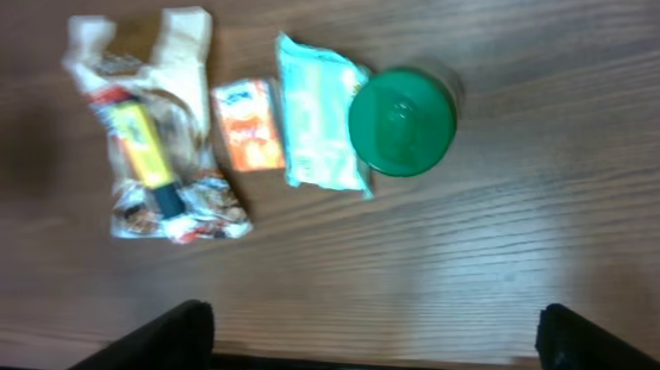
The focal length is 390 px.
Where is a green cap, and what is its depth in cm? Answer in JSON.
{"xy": [403, 104], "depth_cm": 22.6}
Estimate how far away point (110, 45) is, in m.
0.34
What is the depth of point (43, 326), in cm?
57.1
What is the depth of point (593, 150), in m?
0.28
